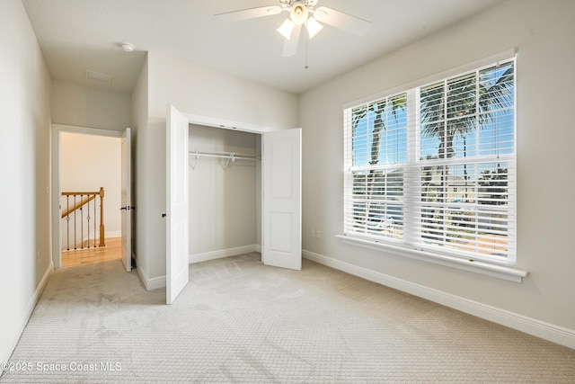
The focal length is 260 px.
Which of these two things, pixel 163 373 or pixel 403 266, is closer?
pixel 163 373

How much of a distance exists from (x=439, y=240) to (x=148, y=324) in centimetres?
296

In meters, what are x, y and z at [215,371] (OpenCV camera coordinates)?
(-0.47, 1.18, 1.73)

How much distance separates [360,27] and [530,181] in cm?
187

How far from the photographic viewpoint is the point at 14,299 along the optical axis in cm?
209

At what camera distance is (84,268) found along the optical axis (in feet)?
13.0

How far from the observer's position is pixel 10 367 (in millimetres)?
1767

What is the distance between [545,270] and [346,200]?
2132mm

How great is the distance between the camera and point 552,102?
2.07m

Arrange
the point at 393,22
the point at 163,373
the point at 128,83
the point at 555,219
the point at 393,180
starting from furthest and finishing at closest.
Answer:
the point at 128,83, the point at 393,180, the point at 393,22, the point at 555,219, the point at 163,373

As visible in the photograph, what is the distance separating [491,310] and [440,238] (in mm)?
740

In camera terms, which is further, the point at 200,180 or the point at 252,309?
the point at 200,180

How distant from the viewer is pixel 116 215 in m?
6.59

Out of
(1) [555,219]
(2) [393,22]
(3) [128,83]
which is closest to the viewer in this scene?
(1) [555,219]

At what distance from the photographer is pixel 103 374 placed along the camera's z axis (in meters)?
1.70

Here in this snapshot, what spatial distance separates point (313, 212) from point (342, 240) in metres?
0.74

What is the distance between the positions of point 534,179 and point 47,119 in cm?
550

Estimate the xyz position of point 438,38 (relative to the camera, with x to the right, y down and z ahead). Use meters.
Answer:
(1.58, -1.60, 2.75)

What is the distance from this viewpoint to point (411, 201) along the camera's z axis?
9.90ft

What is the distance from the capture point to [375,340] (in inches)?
82.2

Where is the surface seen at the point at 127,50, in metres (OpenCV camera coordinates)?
(-1.87, -1.65, 3.08)

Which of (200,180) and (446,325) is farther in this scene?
(200,180)

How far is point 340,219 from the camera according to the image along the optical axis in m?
3.86
